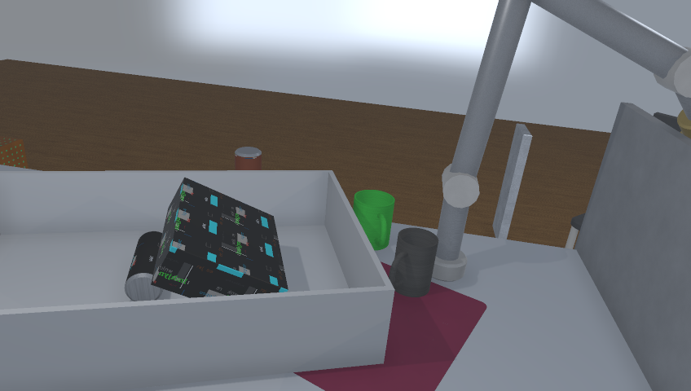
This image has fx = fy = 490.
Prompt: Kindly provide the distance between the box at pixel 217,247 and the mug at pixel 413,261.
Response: 310 mm

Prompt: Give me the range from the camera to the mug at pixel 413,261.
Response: 782 mm

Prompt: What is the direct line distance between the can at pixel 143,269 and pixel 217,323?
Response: 207 mm

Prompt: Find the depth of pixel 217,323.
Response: 579 mm

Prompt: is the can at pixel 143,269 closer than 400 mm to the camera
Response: no

